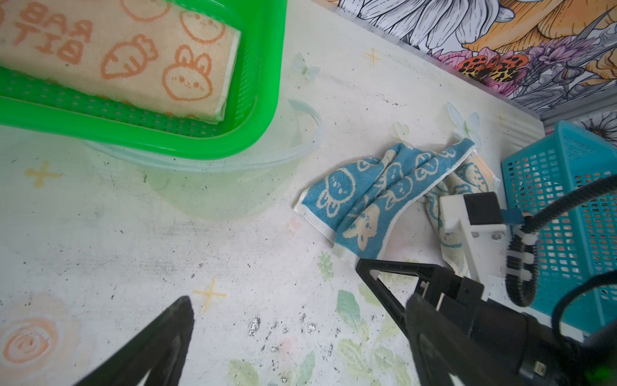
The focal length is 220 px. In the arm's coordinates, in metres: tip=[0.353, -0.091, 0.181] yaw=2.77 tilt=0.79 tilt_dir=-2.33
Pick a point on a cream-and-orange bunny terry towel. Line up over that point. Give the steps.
Cream-and-orange bunny terry towel: at (146, 54)
Where the gripper would land: (245, 271)
Gap right in the image ~ -0.119 m
Gap up in the image ~ 0.211 m
Image right, in the arm's axes = (cos(yaw), sin(yaw)) = (cos(2.77), sin(2.77)) = (-0.932, 0.363)
Image up, in the arm's axes = (-sin(yaw), cos(yaw)) = (-0.363, -0.932)
Move = gap right * image right + gap up * image up = -0.119 * (-0.932, 0.363) + 0.211 * (-0.363, -0.932) = (0.034, -0.240) m
New position = tip + move = (0.353, -0.091) + (0.034, -0.240) = (0.387, -0.331) m
Distance to move = sqrt(0.034**2 + (-0.240)**2) = 0.242 m
Already lined up (within 0.02 m)? 0.242 >= 0.02, so no
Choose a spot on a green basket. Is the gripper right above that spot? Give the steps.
Green basket: at (189, 141)
Where the gripper would land: (245, 271)
Gap right in the image ~ -0.059 m
Gap up in the image ~ 0.096 m
Image right, in the arm's axes = (cos(yaw), sin(yaw)) = (cos(2.77), sin(2.77)) = (-0.932, 0.363)
Image up, in the arm's axes = (-sin(yaw), cos(yaw)) = (-0.363, -0.932)
Move = gap right * image right + gap up * image up = -0.059 * (-0.932, 0.363) + 0.096 * (-0.363, -0.932) = (0.020, -0.111) m
New position = tip + move = (0.353, -0.091) + (0.020, -0.111) = (0.373, -0.202) m
Distance to move = sqrt(0.020**2 + (-0.111)**2) = 0.113 m
Lined up (within 0.02 m)? 0.113 >= 0.02, so no
